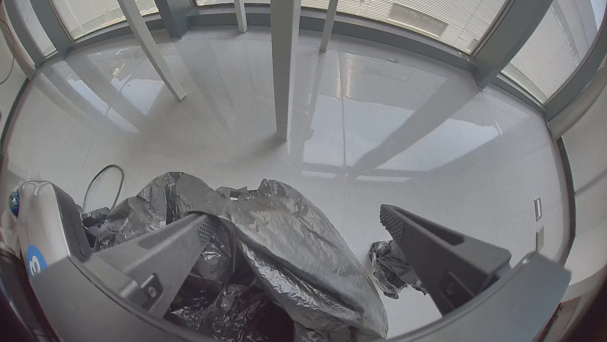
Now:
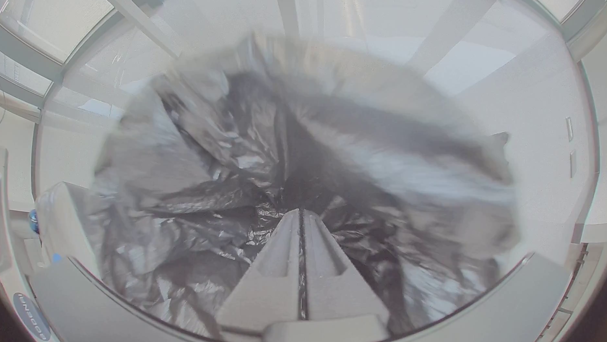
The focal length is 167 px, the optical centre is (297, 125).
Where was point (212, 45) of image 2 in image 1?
[215, 100]
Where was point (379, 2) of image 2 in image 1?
[366, 96]
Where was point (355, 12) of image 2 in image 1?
[343, 104]
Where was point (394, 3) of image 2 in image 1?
[379, 98]
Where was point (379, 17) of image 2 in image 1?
[362, 111]
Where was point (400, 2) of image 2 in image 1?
[385, 98]
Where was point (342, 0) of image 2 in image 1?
[335, 89]
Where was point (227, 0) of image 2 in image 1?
[239, 59]
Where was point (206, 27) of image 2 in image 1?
[214, 80]
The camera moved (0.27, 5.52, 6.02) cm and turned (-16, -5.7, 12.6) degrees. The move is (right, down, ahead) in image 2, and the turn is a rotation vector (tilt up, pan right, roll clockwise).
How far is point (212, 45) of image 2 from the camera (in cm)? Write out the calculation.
Match in image 1: (215, 100)
Lens distortion: too large to triangulate
Depth ≈ 36.0 cm
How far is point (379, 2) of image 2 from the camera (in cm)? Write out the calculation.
Match in image 1: (366, 96)
Lens distortion: too large to triangulate
Depth ≈ 33.2 cm
